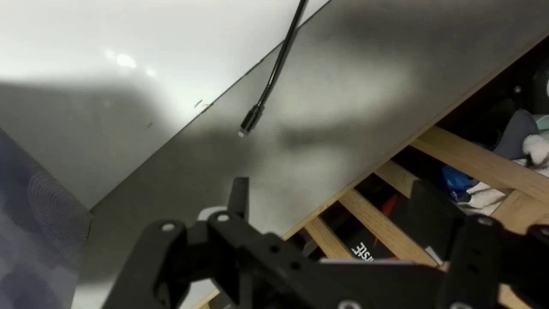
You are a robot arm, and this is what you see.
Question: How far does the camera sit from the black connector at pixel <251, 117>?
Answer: About 23.2 cm from the camera.

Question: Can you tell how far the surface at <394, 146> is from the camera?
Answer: I'd estimate 29.7 cm.

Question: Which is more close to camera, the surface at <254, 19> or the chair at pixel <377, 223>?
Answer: Going with the surface at <254, 19>.

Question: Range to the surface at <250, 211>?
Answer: I'd say 26.7 cm.

